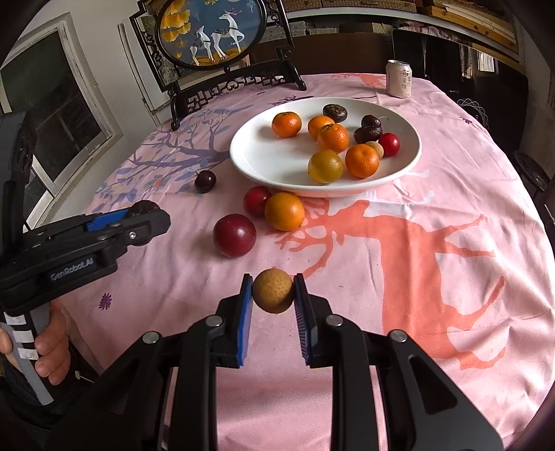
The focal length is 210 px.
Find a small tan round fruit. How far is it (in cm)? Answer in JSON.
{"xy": [272, 290], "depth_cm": 10.6}
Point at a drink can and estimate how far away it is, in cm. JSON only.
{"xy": [399, 79], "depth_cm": 33.4}
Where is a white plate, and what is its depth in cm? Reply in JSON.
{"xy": [263, 162], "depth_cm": 27.5}
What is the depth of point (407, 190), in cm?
20.0
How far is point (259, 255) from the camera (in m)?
0.197
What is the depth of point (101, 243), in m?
0.080
